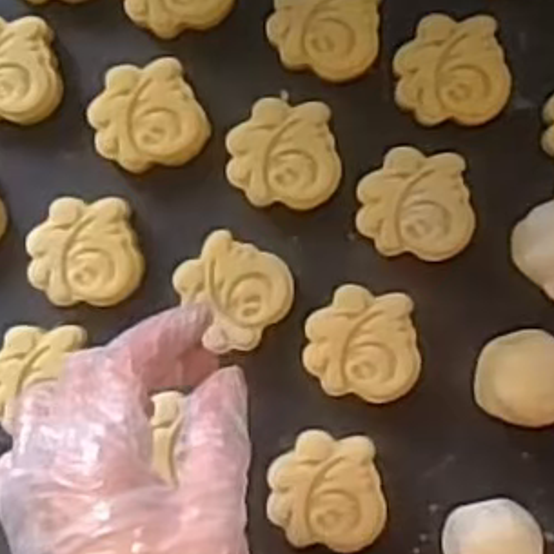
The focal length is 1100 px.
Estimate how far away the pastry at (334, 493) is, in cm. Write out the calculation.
Opposite edges: (326, 432), (327, 551)
Actual size ≈ 5.9 cm
Size in pixels = √((327 - 326)² + (551 - 432)²) = 119 px
Depth = focal length × actual size / size in pixels = 1100 × 5.9 / 119 = 54.5 cm
